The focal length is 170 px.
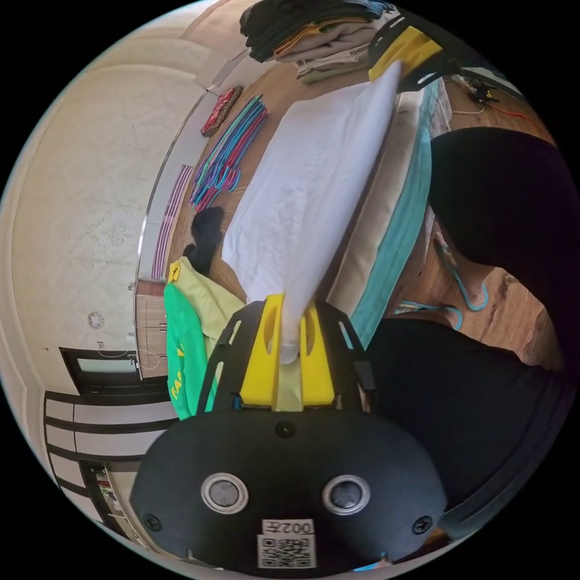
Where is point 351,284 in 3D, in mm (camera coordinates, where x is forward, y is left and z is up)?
(150, -55, 9)

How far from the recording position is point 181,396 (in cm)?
47.4

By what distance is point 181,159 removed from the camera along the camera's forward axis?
1.261m

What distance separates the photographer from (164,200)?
1376 mm

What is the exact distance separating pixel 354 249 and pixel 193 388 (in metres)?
0.329

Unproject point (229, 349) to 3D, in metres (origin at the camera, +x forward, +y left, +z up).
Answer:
(0.079, 0.031, -0.027)

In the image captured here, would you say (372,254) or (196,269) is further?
(196,269)

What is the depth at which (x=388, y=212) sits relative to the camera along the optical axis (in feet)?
0.417

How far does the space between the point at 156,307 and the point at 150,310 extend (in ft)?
0.240

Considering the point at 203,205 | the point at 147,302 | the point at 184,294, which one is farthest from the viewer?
the point at 147,302

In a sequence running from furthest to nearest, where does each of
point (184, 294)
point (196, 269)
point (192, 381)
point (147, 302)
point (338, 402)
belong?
point (147, 302)
point (196, 269)
point (184, 294)
point (192, 381)
point (338, 402)

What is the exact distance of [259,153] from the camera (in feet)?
1.181

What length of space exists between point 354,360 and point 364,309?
83mm

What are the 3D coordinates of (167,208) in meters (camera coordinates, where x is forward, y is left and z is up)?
(1.429, 1.361, 0.943)

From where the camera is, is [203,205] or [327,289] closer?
[327,289]

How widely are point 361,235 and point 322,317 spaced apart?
0.095m

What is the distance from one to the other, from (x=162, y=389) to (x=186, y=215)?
2.936m

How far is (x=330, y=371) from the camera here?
0.233ft

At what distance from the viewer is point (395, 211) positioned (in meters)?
0.124

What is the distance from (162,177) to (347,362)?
87.87 inches

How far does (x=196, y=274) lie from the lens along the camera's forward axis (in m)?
0.430

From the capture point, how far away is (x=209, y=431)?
0.043 metres
